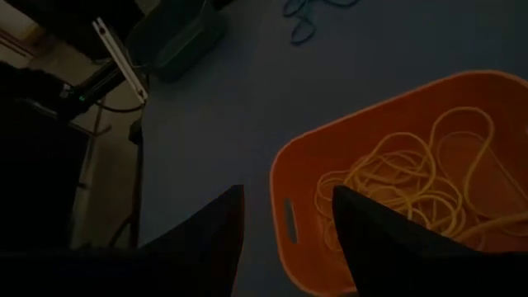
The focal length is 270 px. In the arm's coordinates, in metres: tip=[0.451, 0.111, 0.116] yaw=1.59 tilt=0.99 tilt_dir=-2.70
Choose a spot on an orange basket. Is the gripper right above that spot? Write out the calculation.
Orange basket: pixel (323, 152)
Where the gripper would land: (366, 242)
Offset right in the picture: about -0.012 m
Offset up in the picture: about 0.060 m
Picture right, in the arm's axes = (cos(yaw), sin(yaw)) = (cos(1.59), sin(1.59)) = (-0.019, 1.000)
Picture up, in the arm's axes = (-sin(yaw), cos(yaw)) = (-1.000, -0.019)
Move = offset right * picture right + offset up * picture up = -0.012 * (-0.019, 1.000) + 0.060 * (-1.000, -0.019) = (-0.060, -0.013) m
Goal = tip + move = (0.451, 0.111) + (-0.060, -0.013) = (0.391, 0.098) m
Length of the move = sqrt((-0.060)^2 + (-0.013)^2) = 0.061 m
Lined up (within 0.02 m)? 0.061 >= 0.02, so no
